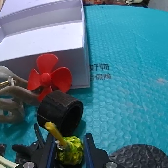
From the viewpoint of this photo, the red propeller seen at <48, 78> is 13.8 cm away.
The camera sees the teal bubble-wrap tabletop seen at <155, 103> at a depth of 15.7 cm.
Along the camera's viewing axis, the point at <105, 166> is 7.1 cm out.
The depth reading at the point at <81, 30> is 29.2 cm.
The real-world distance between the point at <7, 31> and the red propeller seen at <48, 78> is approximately 29.4 cm.
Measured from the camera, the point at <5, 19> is 31.0 cm away.
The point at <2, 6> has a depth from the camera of 35.8 cm.
